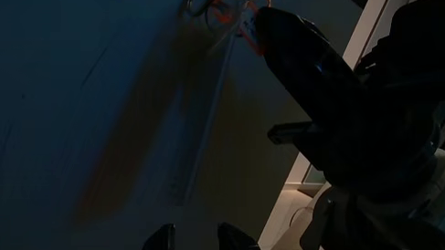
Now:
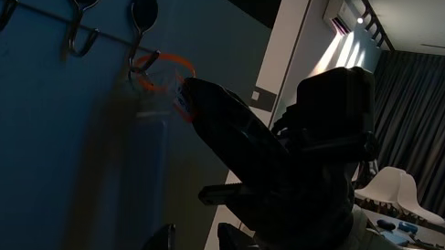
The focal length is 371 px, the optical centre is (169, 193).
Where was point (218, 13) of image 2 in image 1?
out of view
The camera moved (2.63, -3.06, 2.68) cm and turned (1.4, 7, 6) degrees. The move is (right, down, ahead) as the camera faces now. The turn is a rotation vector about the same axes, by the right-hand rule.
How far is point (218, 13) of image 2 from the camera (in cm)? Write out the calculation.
Same point in image 1: out of view, so can't triangulate
Depth ≈ 30.1 cm
